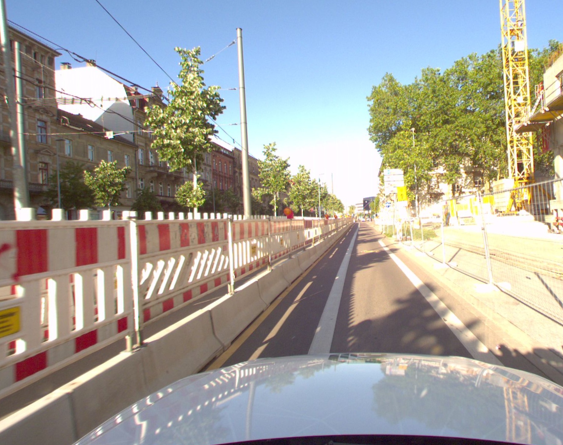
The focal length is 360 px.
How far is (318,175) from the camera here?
38725 millimetres

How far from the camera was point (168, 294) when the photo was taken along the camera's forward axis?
374 centimetres

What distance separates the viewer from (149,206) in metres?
44.6

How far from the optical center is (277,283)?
7689 mm

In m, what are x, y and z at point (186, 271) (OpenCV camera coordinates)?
(-0.96, 0.51, 4.11)

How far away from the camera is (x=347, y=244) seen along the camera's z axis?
22.4m

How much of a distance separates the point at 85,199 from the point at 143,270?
113ft

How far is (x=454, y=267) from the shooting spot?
9.87 meters

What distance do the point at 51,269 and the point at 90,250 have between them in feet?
0.99

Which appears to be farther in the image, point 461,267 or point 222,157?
point 222,157

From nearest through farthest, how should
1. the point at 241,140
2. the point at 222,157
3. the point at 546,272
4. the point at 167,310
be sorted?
the point at 167,310, the point at 546,272, the point at 241,140, the point at 222,157

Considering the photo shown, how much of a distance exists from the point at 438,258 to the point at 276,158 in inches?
472

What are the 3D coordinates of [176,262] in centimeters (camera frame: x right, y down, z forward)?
(-102, 40, 395)

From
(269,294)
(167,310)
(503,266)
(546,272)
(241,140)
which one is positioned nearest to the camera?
(167,310)

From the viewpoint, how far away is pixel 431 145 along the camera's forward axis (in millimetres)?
44407

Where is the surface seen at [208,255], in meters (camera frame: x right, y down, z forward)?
(-0.84, 0.41, 4.69)

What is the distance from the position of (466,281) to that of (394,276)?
190 centimetres

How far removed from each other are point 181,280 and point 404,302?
13.3 ft

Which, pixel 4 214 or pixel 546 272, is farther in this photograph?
pixel 4 214

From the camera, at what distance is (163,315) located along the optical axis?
3660mm

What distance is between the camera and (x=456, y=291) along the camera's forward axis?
6.87 meters

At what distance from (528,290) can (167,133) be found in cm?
943
